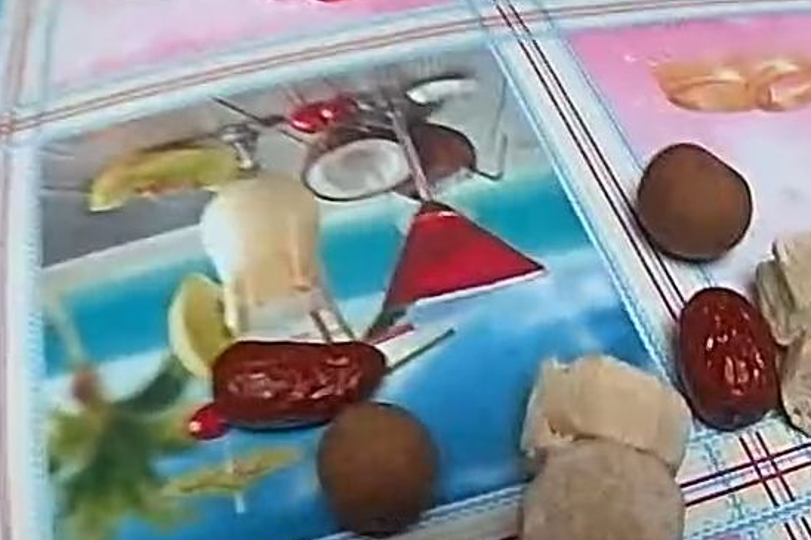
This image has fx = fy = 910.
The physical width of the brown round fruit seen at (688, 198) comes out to 1 in.
